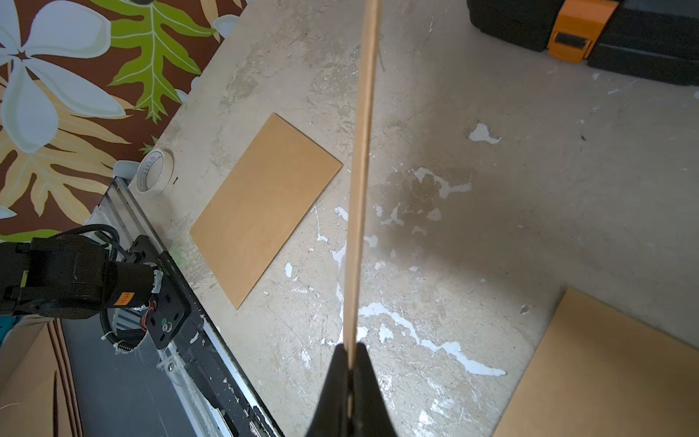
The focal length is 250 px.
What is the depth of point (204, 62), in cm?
58.2
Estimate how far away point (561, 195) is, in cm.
23.0
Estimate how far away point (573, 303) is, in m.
0.205
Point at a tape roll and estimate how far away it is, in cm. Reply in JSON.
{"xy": [155, 170], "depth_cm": 50.7}
